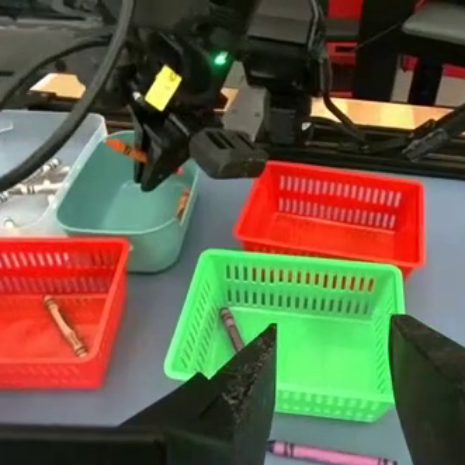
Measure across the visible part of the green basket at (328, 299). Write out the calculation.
Physical size ≈ 11.2 cm
Edges: (276, 409), (293, 257)
Size in the image = √((293 - 276)² + (409 - 257)²) = 153 px
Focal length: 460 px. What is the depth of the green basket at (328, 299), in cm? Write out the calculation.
Distance from the camera = focal length · physical size / size in the image = 460 · 11.2 / 153 = 33.7 cm
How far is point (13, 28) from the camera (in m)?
2.904
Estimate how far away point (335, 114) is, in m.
0.540
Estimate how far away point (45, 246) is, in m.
0.356
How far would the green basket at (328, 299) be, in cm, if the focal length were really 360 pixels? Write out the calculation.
Distance from the camera = focal length · physical size / size in the image = 360 · 11.2 / 153 = 26.4 cm
